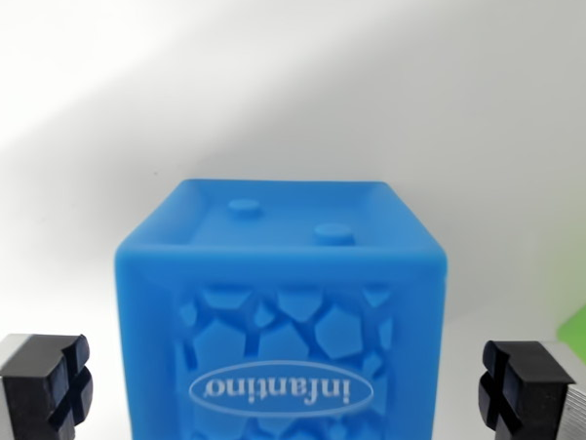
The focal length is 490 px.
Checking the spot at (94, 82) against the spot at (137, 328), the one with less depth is the spot at (137, 328).
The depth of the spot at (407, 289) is 81 millimeters.
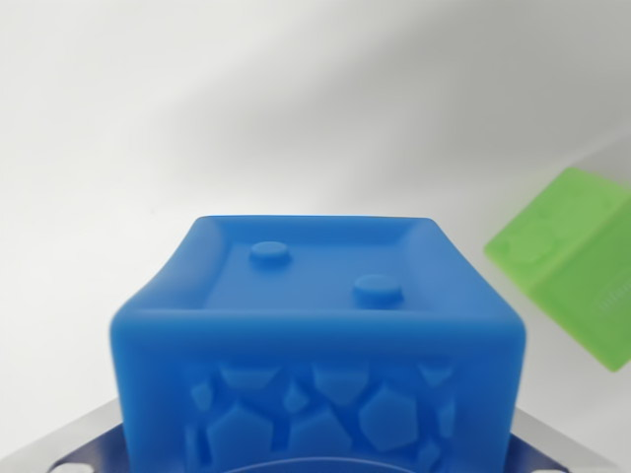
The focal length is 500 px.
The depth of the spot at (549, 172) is 227 millimeters.
